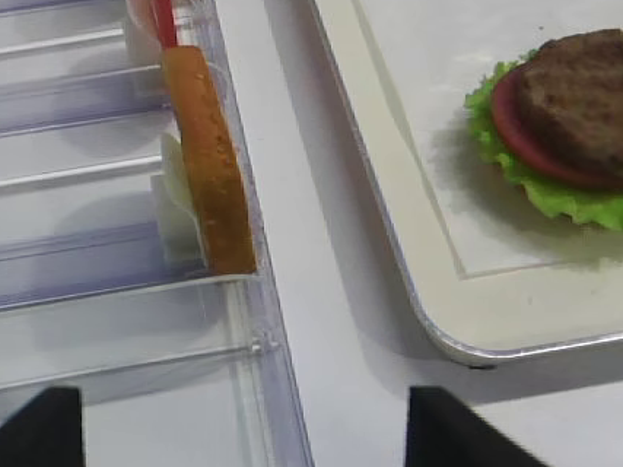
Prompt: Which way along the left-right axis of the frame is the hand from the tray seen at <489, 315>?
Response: left

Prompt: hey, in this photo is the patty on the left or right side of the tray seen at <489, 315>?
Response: right

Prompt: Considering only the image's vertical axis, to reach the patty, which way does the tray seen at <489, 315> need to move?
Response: up

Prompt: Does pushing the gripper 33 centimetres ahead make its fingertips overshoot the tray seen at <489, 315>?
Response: Yes.

